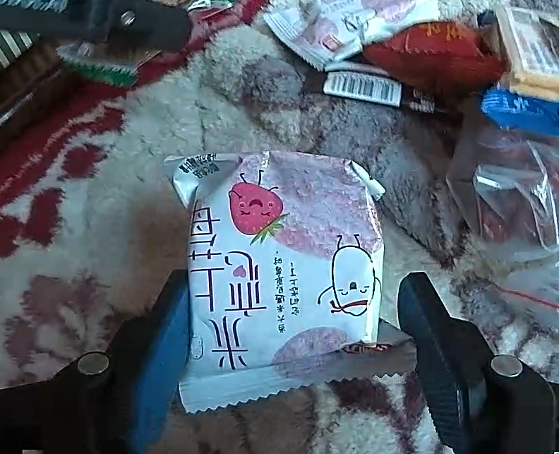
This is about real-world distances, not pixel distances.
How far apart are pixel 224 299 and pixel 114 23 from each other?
98mm

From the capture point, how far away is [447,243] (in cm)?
15.4

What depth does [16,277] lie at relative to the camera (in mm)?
176

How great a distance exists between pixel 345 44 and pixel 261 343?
0.15 metres

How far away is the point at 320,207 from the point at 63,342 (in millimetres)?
123

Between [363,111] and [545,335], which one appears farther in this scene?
[363,111]

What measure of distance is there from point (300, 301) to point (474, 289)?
0.272 ft

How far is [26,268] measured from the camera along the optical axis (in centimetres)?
17.7

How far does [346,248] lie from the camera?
0.343 ft

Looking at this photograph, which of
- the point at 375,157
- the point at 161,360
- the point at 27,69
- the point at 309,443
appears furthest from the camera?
the point at 27,69

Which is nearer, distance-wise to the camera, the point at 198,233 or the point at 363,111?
the point at 198,233

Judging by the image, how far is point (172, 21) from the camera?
0.15 meters

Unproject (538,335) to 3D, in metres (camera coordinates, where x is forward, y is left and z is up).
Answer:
(0.141, -0.097, -0.044)

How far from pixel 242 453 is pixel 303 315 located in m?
0.07

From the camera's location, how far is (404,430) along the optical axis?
5.25 inches

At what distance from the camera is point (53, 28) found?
0.09m

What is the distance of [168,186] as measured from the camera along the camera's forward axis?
18.6cm

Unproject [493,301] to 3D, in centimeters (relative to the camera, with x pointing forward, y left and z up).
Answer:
(14.8, -8.0, -3.0)

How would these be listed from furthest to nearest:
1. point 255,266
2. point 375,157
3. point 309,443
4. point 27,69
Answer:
point 27,69
point 375,157
point 309,443
point 255,266

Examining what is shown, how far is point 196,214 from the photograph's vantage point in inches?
4.45

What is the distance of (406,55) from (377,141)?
0.04 metres

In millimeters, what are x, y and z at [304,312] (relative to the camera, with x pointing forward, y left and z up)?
(102, -6, -20)

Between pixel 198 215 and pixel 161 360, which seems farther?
pixel 198 215
